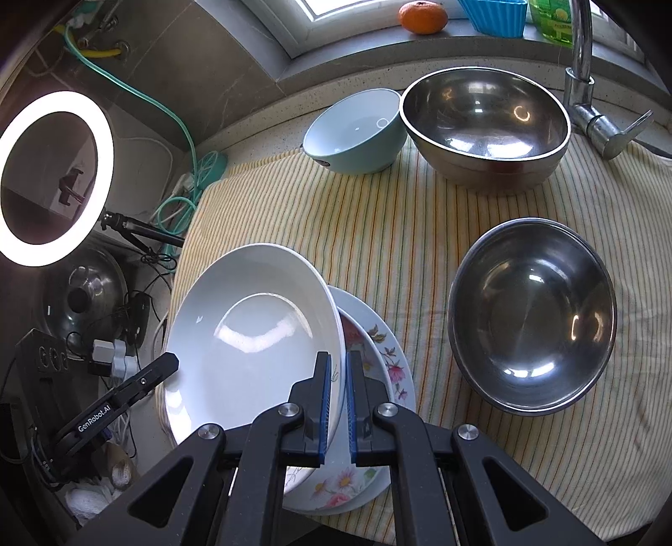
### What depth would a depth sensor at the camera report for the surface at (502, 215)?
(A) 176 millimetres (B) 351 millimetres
(A)

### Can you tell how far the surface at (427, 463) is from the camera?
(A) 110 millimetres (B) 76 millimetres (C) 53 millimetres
(C)

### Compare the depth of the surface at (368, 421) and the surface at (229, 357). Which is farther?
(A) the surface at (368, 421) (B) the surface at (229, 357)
(B)

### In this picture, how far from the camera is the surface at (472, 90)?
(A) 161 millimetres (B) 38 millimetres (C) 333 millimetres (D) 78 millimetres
(A)

